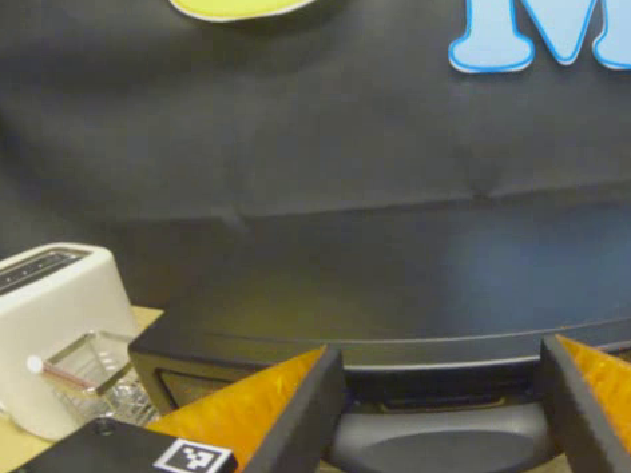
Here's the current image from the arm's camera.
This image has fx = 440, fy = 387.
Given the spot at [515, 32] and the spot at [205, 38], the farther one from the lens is the spot at [205, 38].
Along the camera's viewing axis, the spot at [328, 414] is 13.7 cm out.
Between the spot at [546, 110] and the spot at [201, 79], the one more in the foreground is the spot at [546, 110].
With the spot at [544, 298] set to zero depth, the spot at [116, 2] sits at 33.3 cm.
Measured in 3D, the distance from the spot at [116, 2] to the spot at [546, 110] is 66.6 cm.
